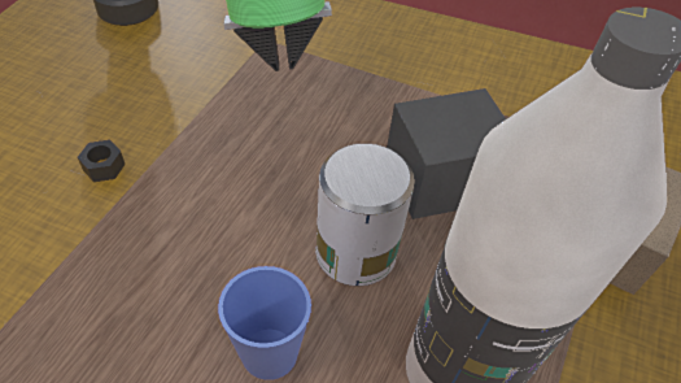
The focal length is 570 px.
Prompt: what is distance of the box at pixel 441,146 to the camera
Report lengths in inches.
Response: 20.7in, roughly.

Prompt: which is nearer, the spot at pixel 484,303 or the nut at pixel 99,155
Response: The nearer one is the spot at pixel 484,303.

Prompt: Is the gap between the camera and the bottle at pixel 548,220 smaller than 5in? Return a boolean.
Response: False

